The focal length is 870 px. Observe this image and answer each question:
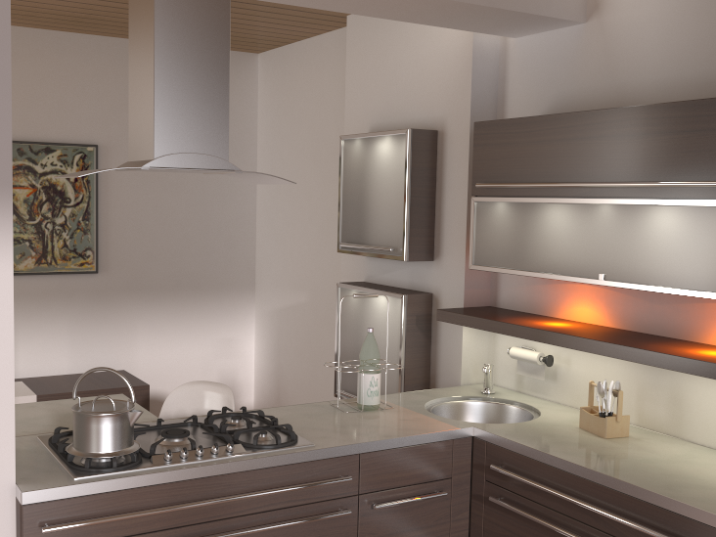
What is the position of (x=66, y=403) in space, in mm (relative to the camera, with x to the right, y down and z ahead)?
(-1350, 624, 3957)

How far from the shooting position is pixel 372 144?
4.17 metres

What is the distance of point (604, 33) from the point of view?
335cm

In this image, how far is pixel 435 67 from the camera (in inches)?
157

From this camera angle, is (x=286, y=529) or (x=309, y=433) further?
(x=309, y=433)

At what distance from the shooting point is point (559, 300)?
3.58 m

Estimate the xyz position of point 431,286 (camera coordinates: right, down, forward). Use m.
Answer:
(0.34, 0.08, 4.05)

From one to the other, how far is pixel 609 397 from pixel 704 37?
4.19 ft

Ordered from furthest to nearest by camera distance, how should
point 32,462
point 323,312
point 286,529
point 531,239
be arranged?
point 323,312, point 531,239, point 286,529, point 32,462

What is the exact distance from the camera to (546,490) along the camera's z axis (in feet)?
9.29

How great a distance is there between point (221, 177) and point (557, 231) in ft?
10.3

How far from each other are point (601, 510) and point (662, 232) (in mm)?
884

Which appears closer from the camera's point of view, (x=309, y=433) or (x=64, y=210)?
(x=309, y=433)

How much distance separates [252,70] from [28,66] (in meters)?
1.47

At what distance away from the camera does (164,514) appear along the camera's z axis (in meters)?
2.57

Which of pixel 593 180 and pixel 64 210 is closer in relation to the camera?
pixel 593 180

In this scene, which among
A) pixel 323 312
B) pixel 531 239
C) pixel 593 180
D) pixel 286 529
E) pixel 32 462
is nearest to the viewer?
pixel 32 462

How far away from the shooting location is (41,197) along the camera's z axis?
518 centimetres

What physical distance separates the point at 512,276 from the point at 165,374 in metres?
2.79

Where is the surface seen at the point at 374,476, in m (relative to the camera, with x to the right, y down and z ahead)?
(0.05, 0.71, 2.97)

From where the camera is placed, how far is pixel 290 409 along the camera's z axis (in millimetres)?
3368

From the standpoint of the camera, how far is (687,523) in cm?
243

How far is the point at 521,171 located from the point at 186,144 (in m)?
1.31
